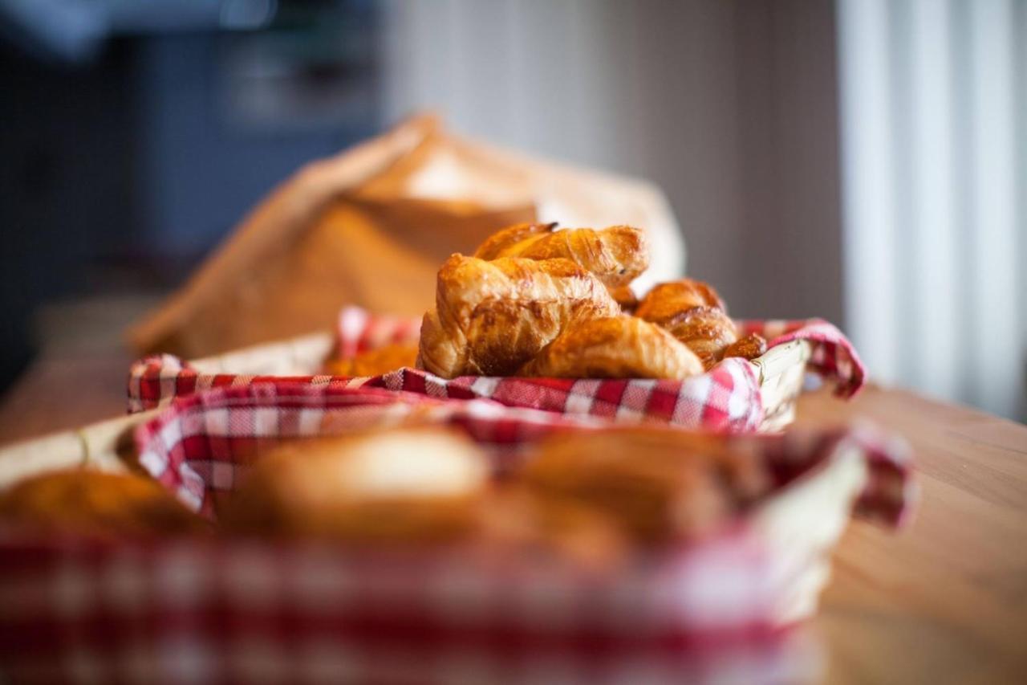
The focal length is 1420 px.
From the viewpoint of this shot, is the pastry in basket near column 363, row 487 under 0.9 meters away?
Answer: Yes.
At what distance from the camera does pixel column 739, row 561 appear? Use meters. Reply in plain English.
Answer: It's 0.43 meters away.
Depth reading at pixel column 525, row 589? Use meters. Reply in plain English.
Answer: Its depth is about 0.43 meters.
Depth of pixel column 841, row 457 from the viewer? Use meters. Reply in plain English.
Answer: Approximately 0.49 meters.
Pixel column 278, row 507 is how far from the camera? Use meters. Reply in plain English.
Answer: The depth is 0.47 meters.
